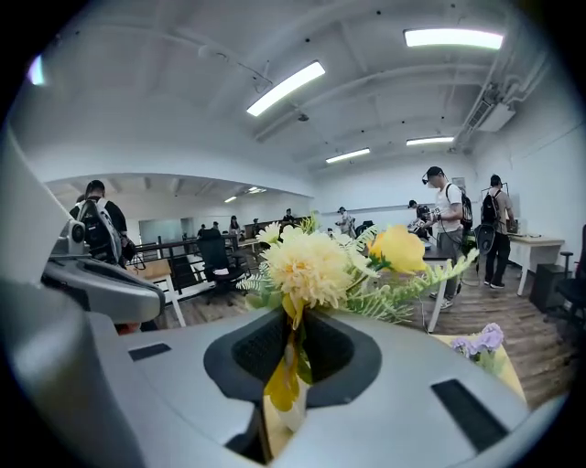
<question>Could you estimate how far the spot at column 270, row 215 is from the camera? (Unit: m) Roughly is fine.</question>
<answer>Around 7.03 meters.</answer>
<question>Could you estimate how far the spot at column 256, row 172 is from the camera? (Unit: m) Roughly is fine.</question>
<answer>Around 3.46 meters.</answer>
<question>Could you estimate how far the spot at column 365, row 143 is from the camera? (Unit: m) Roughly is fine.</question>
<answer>Around 3.73 meters.</answer>
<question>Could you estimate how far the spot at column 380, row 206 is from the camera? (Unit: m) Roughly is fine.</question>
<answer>Around 4.59 meters.</answer>
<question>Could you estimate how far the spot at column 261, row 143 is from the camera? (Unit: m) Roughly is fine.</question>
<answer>Around 3.55 meters.</answer>
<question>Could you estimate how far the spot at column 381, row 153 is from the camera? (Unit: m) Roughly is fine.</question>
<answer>Around 3.96 meters.</answer>
